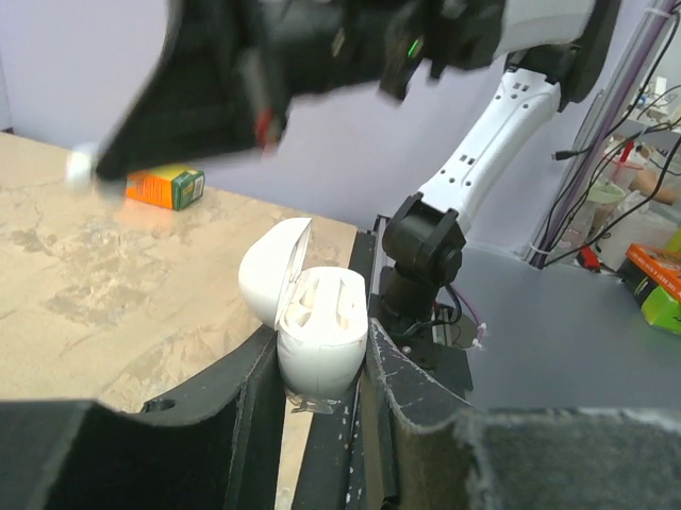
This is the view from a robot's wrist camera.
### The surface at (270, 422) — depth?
Depth: 10.0cm.

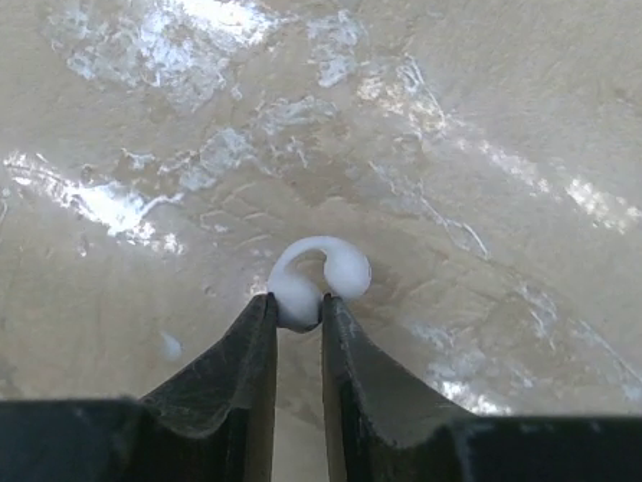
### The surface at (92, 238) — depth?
Depth: 17.6cm.

